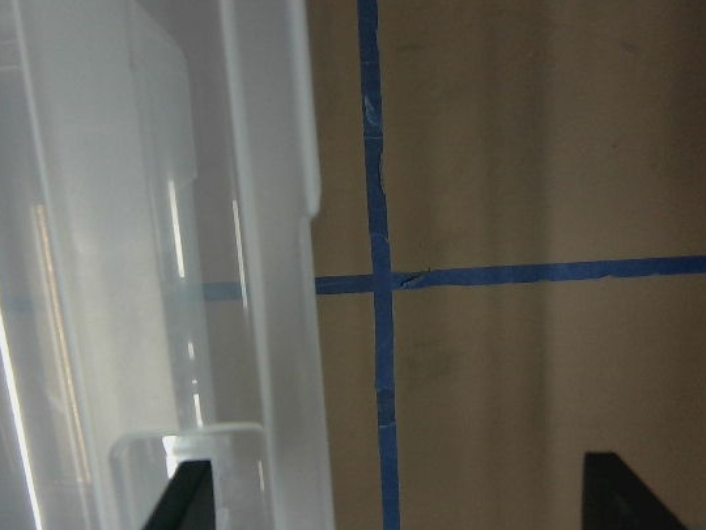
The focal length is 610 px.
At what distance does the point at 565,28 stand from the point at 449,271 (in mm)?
136

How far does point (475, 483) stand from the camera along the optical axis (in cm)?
35.9

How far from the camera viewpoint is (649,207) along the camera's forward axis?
1.059 ft

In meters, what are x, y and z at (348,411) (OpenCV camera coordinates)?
(-0.003, 0.083, 0.348)

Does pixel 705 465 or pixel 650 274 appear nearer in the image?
pixel 650 274

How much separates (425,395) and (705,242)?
0.566ft

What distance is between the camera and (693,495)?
0.363m

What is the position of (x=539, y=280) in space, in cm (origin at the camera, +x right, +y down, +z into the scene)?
(10.1, 0.8, 33.1)

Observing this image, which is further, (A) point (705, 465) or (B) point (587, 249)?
(A) point (705, 465)

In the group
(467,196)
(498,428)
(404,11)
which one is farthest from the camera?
(498,428)

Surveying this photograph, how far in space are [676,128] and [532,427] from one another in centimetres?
18.0

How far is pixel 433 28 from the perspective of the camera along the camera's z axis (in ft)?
0.985

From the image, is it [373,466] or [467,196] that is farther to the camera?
[373,466]

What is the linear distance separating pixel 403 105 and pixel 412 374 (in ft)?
0.483

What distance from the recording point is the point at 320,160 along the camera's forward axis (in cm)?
31.4

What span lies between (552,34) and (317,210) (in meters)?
0.148

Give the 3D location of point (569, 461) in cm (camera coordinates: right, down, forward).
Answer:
(12.6, 11.4, 35.7)

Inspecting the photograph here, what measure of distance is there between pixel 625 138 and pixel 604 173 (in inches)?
0.81

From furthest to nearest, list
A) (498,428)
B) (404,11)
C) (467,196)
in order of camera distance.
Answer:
(498,428) → (467,196) → (404,11)

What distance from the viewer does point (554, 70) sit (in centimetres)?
30.6

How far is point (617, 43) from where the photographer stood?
0.995ft

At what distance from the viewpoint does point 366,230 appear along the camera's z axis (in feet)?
1.062

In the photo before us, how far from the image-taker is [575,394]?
347 mm
